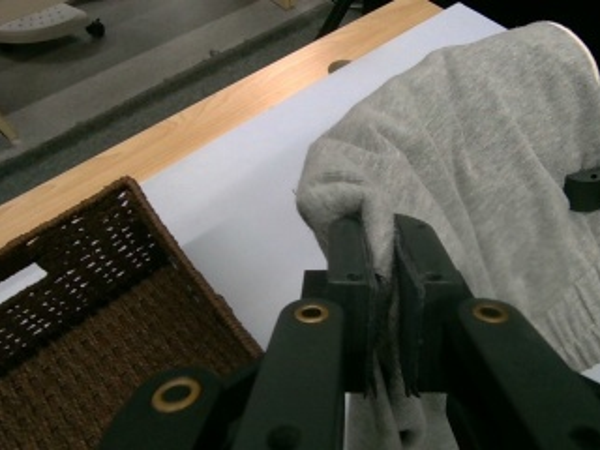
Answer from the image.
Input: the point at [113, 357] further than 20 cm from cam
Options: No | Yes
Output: Yes
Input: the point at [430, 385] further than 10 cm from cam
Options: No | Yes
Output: No
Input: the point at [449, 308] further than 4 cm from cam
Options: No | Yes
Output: Yes
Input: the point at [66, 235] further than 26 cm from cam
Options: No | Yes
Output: Yes
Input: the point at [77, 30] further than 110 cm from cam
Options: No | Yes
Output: Yes
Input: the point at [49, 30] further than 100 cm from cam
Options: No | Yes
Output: Yes
